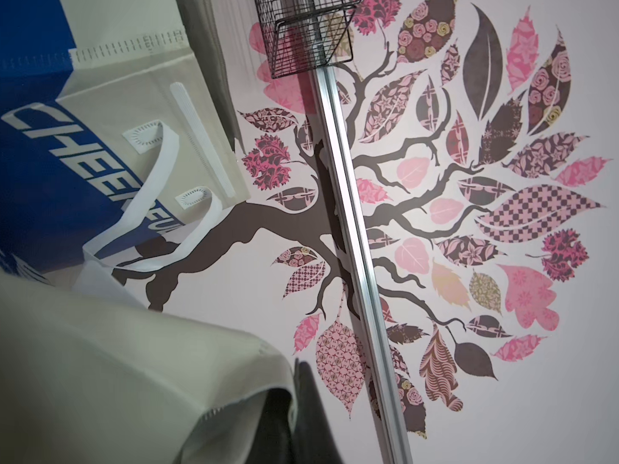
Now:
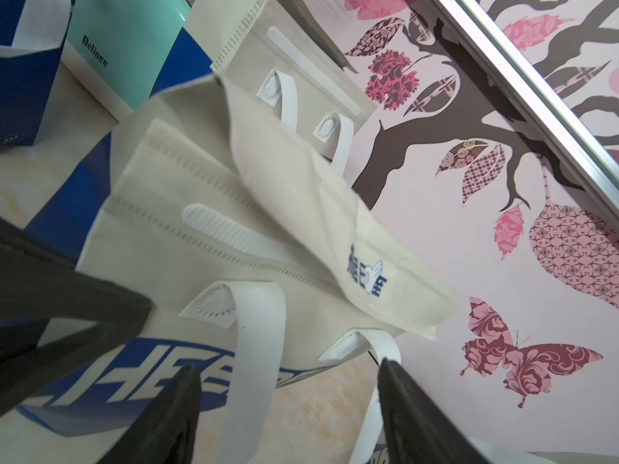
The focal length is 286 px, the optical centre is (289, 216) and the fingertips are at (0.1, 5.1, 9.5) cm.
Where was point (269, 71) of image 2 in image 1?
[153, 119]
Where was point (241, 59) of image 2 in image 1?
[119, 89]
